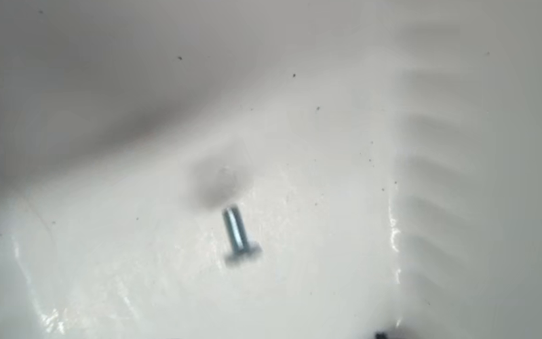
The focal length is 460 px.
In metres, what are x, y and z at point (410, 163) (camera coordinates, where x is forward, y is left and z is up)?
(0.173, -0.053, 0.003)

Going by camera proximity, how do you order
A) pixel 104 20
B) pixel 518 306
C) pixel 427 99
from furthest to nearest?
pixel 427 99, pixel 518 306, pixel 104 20

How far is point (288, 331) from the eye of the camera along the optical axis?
17.8cm

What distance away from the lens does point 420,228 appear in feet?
0.584

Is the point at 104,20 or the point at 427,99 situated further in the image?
the point at 427,99

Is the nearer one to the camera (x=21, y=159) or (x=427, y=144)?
(x=21, y=159)

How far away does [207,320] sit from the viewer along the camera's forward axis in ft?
0.537

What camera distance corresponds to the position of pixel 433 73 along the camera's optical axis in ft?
0.528

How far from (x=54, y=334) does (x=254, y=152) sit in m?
0.082

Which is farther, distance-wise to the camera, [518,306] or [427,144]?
[427,144]

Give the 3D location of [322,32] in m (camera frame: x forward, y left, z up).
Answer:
(0.146, -0.017, 0.043)

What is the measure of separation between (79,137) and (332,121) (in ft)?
0.268

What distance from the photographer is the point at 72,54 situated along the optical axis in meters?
0.122

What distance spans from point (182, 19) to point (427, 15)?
84 mm

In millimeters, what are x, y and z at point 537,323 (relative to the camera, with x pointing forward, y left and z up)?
(140, -79, -42)

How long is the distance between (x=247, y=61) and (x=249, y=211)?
4.8cm

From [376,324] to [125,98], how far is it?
0.132 metres

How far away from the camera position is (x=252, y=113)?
146 millimetres

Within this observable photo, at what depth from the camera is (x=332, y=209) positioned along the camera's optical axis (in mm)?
168

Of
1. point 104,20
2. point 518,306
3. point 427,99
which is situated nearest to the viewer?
point 104,20

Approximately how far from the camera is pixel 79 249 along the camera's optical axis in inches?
5.49

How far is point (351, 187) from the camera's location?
168 millimetres
